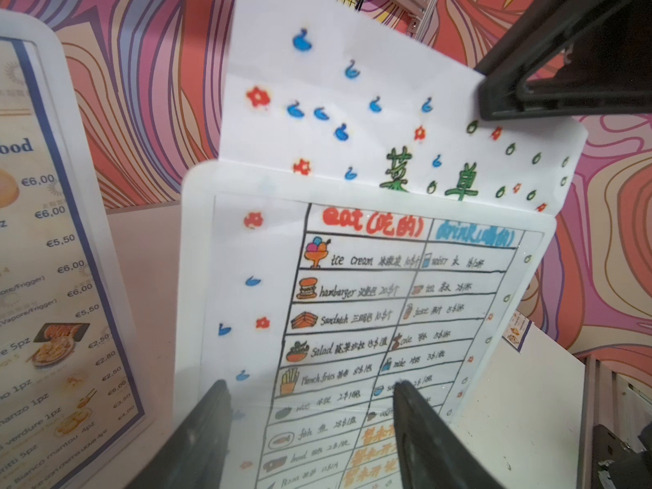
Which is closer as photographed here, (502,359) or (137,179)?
(137,179)

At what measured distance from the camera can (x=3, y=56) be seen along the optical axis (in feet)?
0.378

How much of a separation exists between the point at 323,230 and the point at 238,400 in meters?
0.088

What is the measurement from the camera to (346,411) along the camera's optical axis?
16.9 centimetres

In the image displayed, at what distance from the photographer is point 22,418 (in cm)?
16.0

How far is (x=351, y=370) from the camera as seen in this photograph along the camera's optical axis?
0.524 feet

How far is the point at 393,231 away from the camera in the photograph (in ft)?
0.422

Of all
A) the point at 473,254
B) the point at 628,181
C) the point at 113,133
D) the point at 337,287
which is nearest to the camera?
the point at 337,287

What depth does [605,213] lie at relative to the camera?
577 millimetres

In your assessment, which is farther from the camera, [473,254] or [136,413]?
[136,413]

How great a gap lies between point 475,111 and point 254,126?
0.098 meters

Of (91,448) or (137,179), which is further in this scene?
(137,179)

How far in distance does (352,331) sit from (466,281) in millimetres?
73

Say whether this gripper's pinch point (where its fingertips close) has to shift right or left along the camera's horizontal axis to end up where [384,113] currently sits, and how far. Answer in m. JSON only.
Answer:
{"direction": "right", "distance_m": 0.028}

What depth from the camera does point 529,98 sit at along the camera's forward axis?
0.122 metres

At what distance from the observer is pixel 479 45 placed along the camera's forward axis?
2.144ft

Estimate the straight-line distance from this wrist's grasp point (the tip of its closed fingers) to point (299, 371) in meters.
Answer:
0.049

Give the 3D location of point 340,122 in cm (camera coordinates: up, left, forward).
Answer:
(4.2, -0.5, 9.9)

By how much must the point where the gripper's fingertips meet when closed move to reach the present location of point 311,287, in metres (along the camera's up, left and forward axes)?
(0.031, 0.001, 0.026)

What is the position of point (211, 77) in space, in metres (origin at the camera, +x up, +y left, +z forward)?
(0.284, 0.209, 0.479)

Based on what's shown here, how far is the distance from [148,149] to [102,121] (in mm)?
77

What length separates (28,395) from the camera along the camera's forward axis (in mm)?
160

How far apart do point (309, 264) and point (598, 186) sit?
2.370 ft

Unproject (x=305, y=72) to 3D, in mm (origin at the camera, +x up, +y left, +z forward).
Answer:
(53, 7, 88)

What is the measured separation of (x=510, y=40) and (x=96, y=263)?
0.838 feet

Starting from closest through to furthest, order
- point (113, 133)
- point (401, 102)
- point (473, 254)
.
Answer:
point (401, 102) → point (473, 254) → point (113, 133)

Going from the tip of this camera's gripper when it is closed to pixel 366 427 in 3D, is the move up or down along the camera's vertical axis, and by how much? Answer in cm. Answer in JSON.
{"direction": "down", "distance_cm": 6.0}
